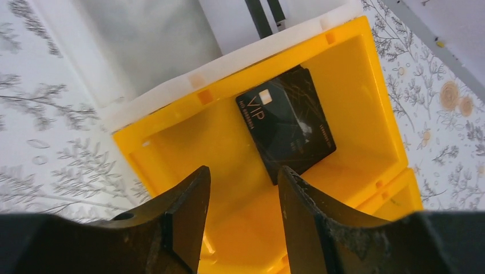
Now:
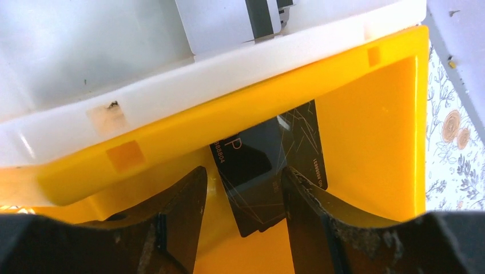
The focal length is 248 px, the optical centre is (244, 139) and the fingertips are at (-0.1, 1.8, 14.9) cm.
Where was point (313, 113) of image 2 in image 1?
[313, 90]
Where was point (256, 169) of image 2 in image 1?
[278, 133]
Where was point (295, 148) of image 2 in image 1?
[304, 117]
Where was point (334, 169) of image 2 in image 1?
[339, 133]
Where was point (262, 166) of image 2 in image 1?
[282, 131]
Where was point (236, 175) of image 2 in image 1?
[264, 138]
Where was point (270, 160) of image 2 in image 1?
[287, 127]
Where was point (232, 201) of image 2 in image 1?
[263, 157]
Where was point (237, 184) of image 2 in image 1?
[266, 145]
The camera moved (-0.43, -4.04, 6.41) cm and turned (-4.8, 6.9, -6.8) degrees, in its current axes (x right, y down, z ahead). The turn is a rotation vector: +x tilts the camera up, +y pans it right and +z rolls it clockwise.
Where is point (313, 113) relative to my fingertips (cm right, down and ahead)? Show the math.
Match in image 1: (313, 90)
Lens distortion: small
Corrected for the turn = (313, 90) rotated by (4.8, -6.9, 6.8) degrees = (289, 76)
Shift in y = 76 - 113 = -37 px
Pixels from centre = 76 - 139 = -63 px
Depth = (focal length · move down - pixels from centre · move ahead) / shift = (248 · (-4.04) - (-63) · 6.41) / (-37) = (-1001.92 - (-403.83)) / (-37) = -598.09 / (-37) = 16.2 cm
Right of the camera = (x - centre x) · depth / focal length = (313 - 244) · 16.2 / 248 = 4.5 cm
Down from the camera = (y - centre y) · depth / focal length = (113 - 139) · 16.2 / 248 = -1.7 cm
From the fingertips = (right, down, depth) - fingertips = (4.5, -1.7, 16.2) - (-0.1, 1.8, 14.9) = (4.6, -3.5, 1.3) cm
Between the fingers? no
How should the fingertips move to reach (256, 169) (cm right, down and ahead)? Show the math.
Match in image 1: (278, 133)
Lens distortion: small
Corrected for the turn = (278, 133) rotated by (4.8, -6.9, 6.8) degrees = (250, 115)
Shift in y = 115 - 169 = -54 px
Pixels from centre = 115 - 139 = -24 px
Depth = (focal length · move down - pixels from centre · move ahead) / shift = (248 · (-4.04) - (-24) · 6.41) / (-54) = (-1001.92 - (-153.84)) / (-54) = -848.08 / (-54) = 15.7 cm
Right of the camera = (x - centre x) · depth / focal length = (256 - 244) · 15.7 / 248 = 0.8 cm
Down from the camera = (y - centre y) · depth / focal length = (169 - 139) · 15.7 / 248 = 1.9 cm
From the fingertips = (right, down, depth) - fingertips = (0.8, 1.9, 15.7) - (-0.1, 1.8, 14.9) = (0.9, 0.1, 0.8) cm
Between the fingers? yes
